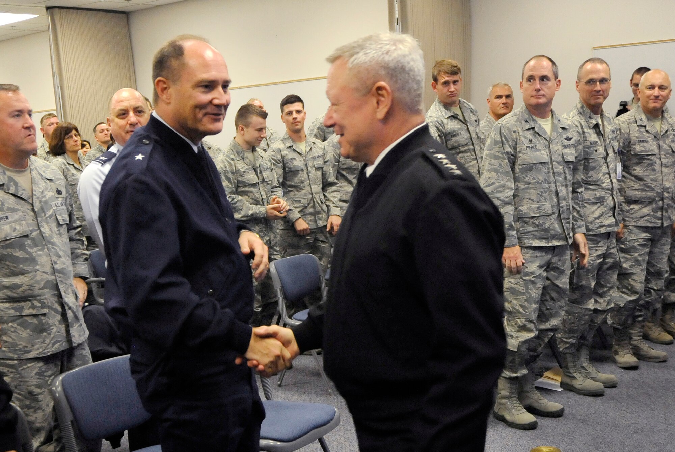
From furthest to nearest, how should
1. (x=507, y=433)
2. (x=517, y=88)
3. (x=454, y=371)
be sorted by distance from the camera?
(x=517, y=88) → (x=507, y=433) → (x=454, y=371)

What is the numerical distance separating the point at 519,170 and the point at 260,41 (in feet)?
18.3

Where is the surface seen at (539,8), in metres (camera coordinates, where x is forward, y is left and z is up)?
(6.41, -2.18, 2.34)

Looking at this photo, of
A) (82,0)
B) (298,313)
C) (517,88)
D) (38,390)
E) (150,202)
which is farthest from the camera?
(82,0)

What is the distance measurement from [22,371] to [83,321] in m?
0.30

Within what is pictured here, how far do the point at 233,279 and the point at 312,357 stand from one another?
2958 mm

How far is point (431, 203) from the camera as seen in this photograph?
1.09 meters

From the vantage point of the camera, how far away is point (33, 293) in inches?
94.9

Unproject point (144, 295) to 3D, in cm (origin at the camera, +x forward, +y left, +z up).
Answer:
(136, 44, -16)

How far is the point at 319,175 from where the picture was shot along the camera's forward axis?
4766mm

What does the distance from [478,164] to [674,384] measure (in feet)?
6.14

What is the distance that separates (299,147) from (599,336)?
2.68 meters

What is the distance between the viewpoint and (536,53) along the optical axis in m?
6.52

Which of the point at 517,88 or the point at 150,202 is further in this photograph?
the point at 517,88

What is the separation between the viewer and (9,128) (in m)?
2.39

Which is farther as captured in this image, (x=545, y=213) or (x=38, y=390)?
(x=545, y=213)

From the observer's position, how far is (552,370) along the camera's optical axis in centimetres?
387

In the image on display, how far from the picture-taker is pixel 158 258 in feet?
4.50

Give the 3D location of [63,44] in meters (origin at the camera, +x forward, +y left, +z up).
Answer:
(8.20, 3.78, 2.49)

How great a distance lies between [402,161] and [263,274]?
0.74 meters

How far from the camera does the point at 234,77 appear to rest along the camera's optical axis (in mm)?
8203

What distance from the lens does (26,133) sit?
7.95 ft

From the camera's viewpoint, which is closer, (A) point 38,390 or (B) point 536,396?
(A) point 38,390
